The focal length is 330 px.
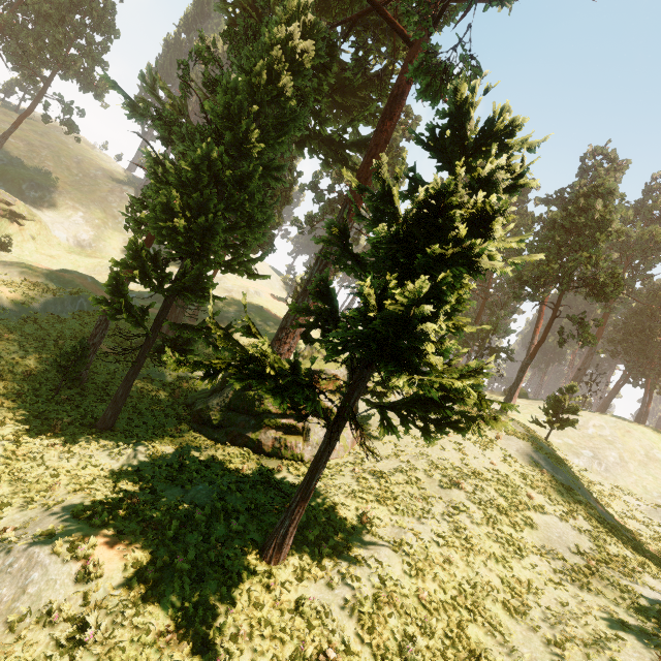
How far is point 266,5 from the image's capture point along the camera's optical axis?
68.1ft

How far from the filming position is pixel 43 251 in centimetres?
4594

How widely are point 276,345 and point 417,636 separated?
50.3 feet

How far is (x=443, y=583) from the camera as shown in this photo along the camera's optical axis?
37.9ft

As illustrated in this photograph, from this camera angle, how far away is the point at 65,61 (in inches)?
1847

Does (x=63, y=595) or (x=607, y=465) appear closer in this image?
(x=63, y=595)

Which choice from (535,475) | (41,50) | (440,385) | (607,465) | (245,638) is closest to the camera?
(245,638)

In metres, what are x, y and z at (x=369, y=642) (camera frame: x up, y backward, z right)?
(-8.54, -9.03, 1.06)

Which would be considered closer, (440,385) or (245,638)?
(245,638)

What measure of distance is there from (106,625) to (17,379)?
17.9 m

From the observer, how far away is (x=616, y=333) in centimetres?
6078

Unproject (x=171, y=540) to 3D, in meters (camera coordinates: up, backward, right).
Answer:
(-6.54, -10.29, -4.94)

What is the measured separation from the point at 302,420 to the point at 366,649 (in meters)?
6.29

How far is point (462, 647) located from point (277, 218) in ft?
127

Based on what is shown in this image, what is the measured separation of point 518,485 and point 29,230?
205 feet

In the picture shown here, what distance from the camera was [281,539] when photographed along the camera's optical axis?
34.4 feet

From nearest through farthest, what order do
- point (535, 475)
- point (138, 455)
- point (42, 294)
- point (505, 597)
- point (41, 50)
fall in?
1. point (505, 597)
2. point (138, 455)
3. point (535, 475)
4. point (42, 294)
5. point (41, 50)

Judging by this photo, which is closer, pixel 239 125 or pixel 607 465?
pixel 239 125

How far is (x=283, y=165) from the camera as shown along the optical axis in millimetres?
18484

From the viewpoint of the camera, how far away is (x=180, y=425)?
19.5 meters

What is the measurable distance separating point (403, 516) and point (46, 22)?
7134 cm

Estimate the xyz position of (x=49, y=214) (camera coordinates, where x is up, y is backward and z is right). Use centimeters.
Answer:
(1852, -5269, -4487)

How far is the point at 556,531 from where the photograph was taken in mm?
15523
